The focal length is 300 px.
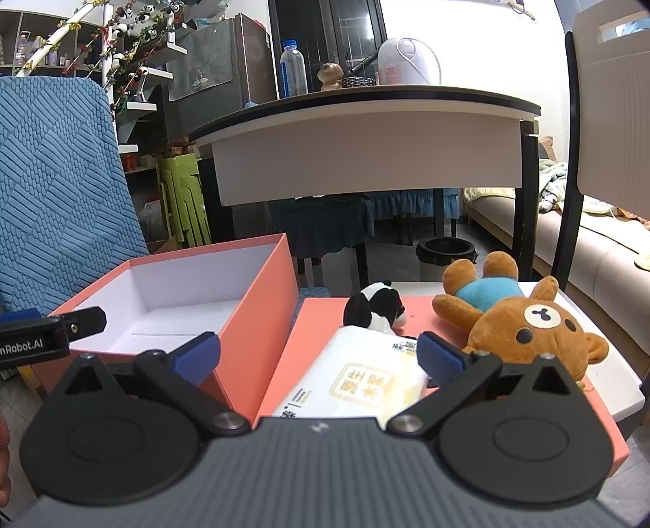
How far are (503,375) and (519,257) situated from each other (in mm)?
657

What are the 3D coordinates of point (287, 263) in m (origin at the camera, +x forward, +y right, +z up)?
(0.443, -0.044, -0.001)

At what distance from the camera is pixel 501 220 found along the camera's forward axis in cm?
139.5

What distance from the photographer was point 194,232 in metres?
1.73

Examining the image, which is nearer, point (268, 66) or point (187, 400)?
point (187, 400)

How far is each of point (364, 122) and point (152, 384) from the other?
1.799ft

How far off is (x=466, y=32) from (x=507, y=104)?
7.004 ft

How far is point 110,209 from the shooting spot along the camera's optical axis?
0.47 metres

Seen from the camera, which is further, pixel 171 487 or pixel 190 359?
pixel 190 359

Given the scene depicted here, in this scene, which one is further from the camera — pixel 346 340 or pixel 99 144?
pixel 99 144

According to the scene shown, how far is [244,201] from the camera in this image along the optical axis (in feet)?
2.10

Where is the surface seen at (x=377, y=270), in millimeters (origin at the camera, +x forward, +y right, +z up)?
(1573, 317, -43)

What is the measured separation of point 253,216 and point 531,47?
2.69 metres

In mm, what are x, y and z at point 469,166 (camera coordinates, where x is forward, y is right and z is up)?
(524, 299, 190)

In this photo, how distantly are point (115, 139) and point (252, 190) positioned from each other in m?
0.32

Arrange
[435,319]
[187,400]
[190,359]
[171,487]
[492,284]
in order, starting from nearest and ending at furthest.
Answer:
[171,487] → [187,400] → [190,359] → [492,284] → [435,319]

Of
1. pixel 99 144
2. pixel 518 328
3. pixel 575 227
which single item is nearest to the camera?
pixel 518 328

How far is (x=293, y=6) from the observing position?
1873mm

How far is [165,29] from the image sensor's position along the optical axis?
120.6 cm

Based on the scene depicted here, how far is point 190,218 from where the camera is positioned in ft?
5.54

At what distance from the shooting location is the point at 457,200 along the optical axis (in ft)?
6.29

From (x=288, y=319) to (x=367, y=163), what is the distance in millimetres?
333

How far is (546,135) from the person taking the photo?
1802mm
